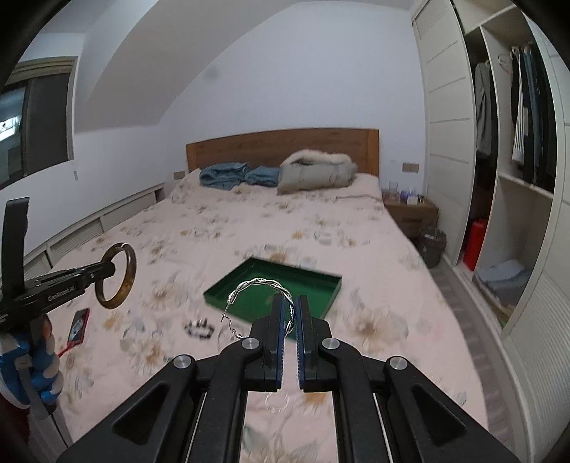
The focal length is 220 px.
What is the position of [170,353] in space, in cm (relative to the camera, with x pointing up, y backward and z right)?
(-24.2, -38.2, -26.1)

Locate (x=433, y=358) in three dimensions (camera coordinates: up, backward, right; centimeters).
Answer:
(-22.9, -32.2, 28.2)

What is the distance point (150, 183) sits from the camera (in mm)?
2037

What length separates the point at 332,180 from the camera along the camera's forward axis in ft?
4.622

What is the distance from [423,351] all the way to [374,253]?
1.407ft

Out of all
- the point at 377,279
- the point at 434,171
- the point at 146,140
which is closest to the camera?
the point at 377,279

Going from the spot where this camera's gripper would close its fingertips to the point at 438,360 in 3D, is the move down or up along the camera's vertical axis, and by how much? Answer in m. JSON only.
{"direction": "down", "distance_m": 0.195}

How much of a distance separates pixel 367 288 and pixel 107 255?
0.563 m

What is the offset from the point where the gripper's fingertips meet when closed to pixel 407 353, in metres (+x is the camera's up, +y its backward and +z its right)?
(-0.181, -0.218, 0.228)

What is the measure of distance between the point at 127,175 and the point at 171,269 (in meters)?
1.751

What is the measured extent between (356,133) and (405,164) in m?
0.537

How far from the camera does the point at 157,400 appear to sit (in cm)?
4.3

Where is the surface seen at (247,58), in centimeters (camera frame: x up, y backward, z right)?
(175.7, -151.5, -41.3)

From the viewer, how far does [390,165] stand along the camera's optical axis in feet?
5.748

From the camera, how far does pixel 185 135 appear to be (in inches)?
76.73

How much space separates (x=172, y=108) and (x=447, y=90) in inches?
102.45

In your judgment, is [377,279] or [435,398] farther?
[377,279]

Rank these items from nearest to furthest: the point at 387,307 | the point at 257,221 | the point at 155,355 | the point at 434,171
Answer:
the point at 155,355
the point at 387,307
the point at 257,221
the point at 434,171

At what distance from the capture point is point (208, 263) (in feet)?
2.374

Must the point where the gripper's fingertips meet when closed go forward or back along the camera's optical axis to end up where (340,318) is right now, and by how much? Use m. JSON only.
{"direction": "forward", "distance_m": 0.333}

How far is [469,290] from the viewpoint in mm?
1013

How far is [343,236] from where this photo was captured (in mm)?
874

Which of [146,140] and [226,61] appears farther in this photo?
[146,140]

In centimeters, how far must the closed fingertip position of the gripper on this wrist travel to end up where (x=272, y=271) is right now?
54.1

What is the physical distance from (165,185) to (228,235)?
1.907m

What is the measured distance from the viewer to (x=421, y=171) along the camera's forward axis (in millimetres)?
1721

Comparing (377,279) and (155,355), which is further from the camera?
(377,279)
